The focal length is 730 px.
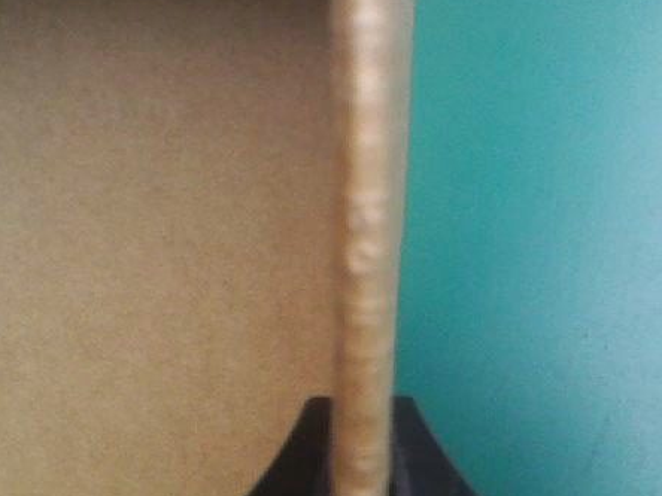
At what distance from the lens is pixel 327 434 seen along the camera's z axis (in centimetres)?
10.2

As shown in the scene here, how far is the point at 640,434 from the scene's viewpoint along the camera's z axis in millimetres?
301

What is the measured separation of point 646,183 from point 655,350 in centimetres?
7.9

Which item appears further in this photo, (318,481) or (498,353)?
(498,353)

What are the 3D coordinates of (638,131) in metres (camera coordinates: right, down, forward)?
(0.147, -0.056, 0.351)

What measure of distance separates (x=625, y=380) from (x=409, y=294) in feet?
0.351

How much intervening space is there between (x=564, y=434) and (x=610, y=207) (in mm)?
107

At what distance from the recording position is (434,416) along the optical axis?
1.104 ft

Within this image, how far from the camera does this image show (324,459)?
0.313 ft

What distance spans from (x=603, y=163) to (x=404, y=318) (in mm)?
121

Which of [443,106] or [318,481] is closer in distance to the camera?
[318,481]

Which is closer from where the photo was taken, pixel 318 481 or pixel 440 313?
pixel 318 481

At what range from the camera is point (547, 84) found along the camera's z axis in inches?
14.96

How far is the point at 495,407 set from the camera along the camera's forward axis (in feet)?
1.075

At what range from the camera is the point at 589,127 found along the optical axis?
36.1 centimetres

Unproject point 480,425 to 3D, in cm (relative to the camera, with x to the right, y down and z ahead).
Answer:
(6.7, 7.9, 32.7)

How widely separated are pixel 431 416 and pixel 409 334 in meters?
0.041

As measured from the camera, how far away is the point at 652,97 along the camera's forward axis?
1.166 ft

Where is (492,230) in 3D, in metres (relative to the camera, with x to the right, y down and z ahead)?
(0.080, -0.009, 0.360)

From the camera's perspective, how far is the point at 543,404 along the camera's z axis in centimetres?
32.0

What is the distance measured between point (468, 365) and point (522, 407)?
0.031 meters
